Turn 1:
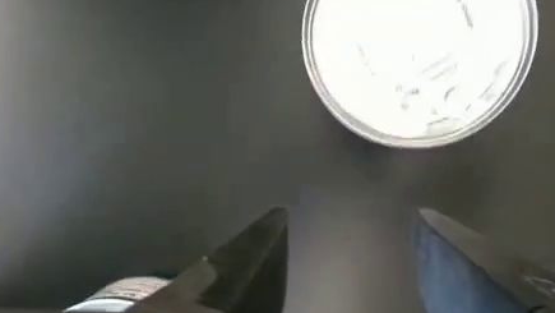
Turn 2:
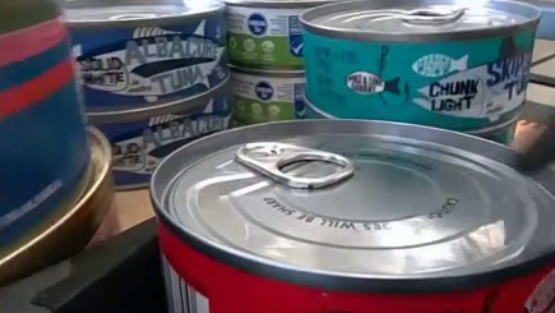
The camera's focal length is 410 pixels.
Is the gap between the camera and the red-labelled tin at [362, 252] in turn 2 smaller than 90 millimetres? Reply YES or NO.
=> YES
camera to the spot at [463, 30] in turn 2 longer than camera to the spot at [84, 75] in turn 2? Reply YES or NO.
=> NO
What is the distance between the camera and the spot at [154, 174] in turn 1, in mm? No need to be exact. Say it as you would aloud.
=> two hundred six millimetres
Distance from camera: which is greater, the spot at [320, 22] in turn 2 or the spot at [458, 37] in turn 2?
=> the spot at [320, 22] in turn 2
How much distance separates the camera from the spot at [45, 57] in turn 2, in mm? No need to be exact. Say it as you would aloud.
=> seventy-six millimetres
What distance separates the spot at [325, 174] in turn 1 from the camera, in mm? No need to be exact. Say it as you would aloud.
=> one hundred eighty-nine millimetres
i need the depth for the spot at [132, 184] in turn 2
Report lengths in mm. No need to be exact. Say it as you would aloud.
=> one hundred sixty-three millimetres
